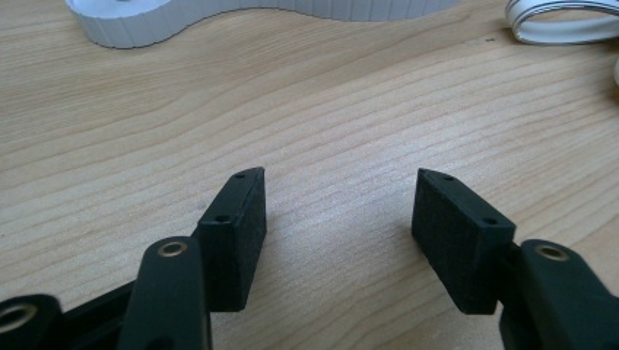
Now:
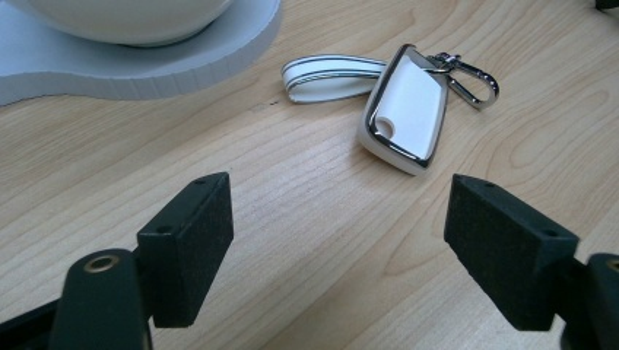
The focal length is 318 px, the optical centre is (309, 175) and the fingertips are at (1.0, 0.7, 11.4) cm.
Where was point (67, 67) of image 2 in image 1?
out of view
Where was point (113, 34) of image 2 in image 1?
out of view
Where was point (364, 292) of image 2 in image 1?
out of view
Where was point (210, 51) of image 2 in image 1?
out of view
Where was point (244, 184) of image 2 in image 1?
[467, 111]
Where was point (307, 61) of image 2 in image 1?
out of view
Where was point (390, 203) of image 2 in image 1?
out of view
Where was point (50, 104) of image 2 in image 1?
[263, 15]
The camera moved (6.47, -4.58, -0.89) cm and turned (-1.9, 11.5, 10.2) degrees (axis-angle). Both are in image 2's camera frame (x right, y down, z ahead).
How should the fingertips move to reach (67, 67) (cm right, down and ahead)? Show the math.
In image 1: out of view, so can't triangulate
Depth: about 16.2 cm
Right of the camera: about -12.5 cm
Down from the camera: about -5.6 cm
From the fingertips = (right, down, depth) - fingertips = (-12.5, -5.6, 16.2) - (1.0, 0.7, 11.4) = (-13.5, -6.3, 4.8) cm
Between the fingers? no
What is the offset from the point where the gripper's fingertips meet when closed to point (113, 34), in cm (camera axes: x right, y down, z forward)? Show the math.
In image 1: out of view, so can't triangulate
Depth: about 14.2 cm
Right of the camera: about -8.9 cm
Down from the camera: about -6.4 cm
From the fingertips = (right, down, depth) - fingertips = (-8.9, -6.4, 14.2) - (1.0, 0.7, 11.4) = (-9.9, -7.1, 2.8) cm
Between the fingers? no
